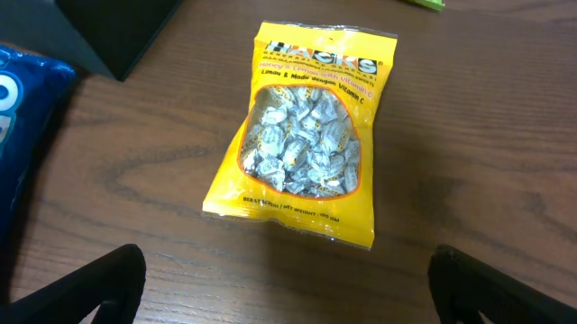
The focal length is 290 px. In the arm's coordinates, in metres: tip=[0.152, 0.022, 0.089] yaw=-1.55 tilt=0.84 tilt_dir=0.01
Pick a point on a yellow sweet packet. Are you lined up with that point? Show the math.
Yellow sweet packet: pixel (293, 179)
Spot straight below the gripper: (282, 277)
Error right in the picture: about 0.005 m
Error up in the picture: about 0.058 m
Picture right, in the arm's axes = (cos(yaw), sin(yaw)) = (cos(-1.55), sin(-1.55)) = (0.021, -1.000)
Picture up, in the arm's axes = (-sin(yaw), cos(yaw)) = (1.000, 0.021)
Move = error right * picture right + error up * picture up = 0.005 * (0.021, -1.000) + 0.058 * (1.000, 0.021) = (0.058, -0.004) m
New position = tip + move = (0.152, 0.022) + (0.058, -0.004) = (0.210, 0.018) m
Distance to move = sqrt(0.058^2 + (-0.004)^2) = 0.058 m
Lined up (within 0.02 m)? 0.058 >= 0.02, so no
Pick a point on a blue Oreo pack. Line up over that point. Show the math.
Blue Oreo pack: pixel (37, 77)
Spot straight below the gripper: (282, 277)
Error right in the picture: about -0.176 m
Error up in the picture: about 0.128 m
Picture right, in the arm's axes = (cos(yaw), sin(yaw)) = (cos(-1.55), sin(-1.55)) = (0.021, -1.000)
Picture up, in the arm's axes = (-sin(yaw), cos(yaw)) = (1.000, 0.021)
Move = error right * picture right + error up * picture up = -0.176 * (0.021, -1.000) + 0.128 * (1.000, 0.021) = (0.124, 0.179) m
New position = tip + move = (0.152, 0.022) + (0.124, 0.179) = (0.276, 0.201) m
Distance to move = sqrt(0.124^2 + 0.179^2) = 0.218 m
Lined up to begin with (within 0.02 m)? 0.218 >= 0.02, so no
